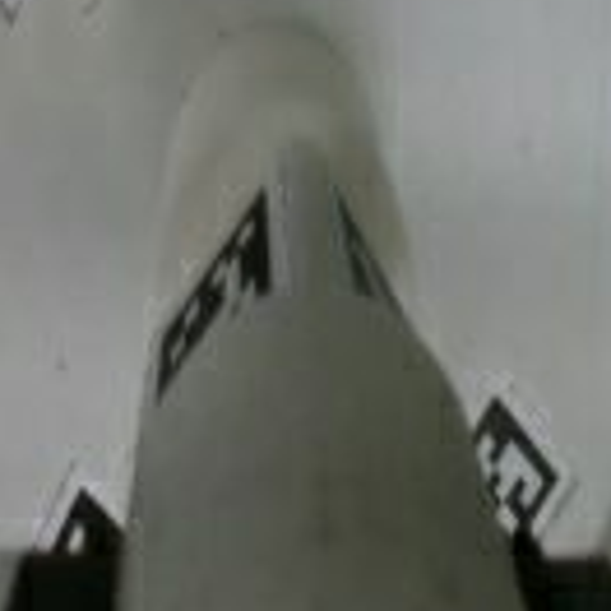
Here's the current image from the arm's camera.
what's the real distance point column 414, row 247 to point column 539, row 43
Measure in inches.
around 1.3 inches
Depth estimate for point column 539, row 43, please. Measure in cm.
around 14.0 centimeters
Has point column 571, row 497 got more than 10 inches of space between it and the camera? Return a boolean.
false
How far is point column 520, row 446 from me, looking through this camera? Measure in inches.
around 6.4 inches
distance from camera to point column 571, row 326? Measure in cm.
around 15.6 centimeters
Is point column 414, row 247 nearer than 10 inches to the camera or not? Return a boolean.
true
